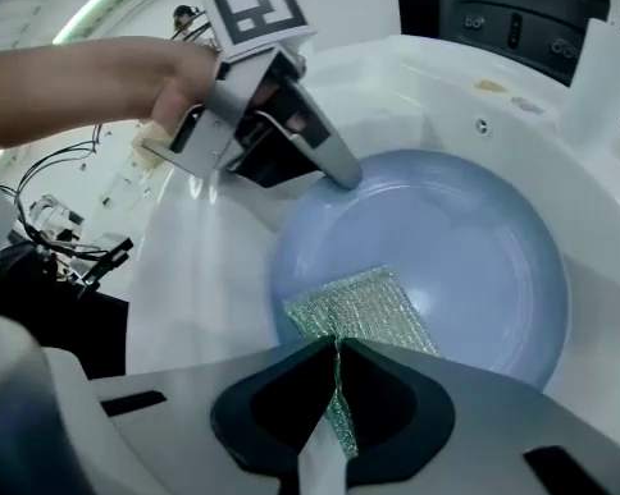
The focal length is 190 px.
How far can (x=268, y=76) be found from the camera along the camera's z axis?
104mm

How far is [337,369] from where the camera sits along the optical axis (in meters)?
0.100

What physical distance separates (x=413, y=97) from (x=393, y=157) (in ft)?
0.586

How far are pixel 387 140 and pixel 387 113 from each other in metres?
0.041

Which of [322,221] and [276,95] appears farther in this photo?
[322,221]

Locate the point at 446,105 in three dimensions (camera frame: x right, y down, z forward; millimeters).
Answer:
(171, -188, 179)

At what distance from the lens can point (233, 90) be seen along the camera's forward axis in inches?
3.83

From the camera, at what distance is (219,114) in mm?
110

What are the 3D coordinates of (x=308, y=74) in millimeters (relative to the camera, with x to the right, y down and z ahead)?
(-15, -335, 303)

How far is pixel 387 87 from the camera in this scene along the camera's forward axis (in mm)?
274

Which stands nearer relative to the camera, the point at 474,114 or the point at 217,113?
the point at 217,113

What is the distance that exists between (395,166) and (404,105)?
17.2cm

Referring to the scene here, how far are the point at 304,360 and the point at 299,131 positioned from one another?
148 millimetres

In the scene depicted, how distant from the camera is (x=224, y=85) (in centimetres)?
9.5

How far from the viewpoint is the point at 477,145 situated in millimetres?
160

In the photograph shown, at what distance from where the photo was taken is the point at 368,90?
0.287m

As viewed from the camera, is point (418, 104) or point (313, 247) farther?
point (418, 104)
